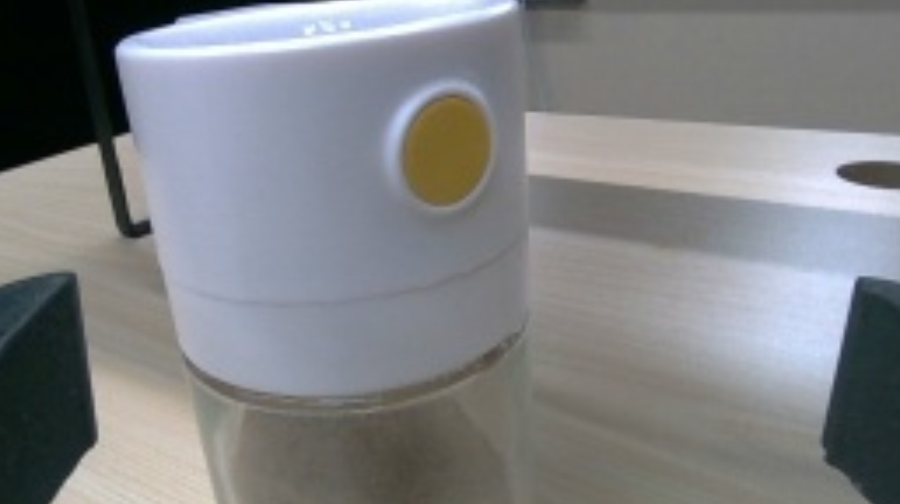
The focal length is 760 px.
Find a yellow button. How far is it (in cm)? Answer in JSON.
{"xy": [450, 141], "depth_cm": 9.2}
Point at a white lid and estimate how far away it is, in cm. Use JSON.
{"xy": [327, 113], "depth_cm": 8.6}
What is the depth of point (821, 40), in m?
1.486
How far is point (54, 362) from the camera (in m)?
0.083
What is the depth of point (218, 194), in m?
0.093
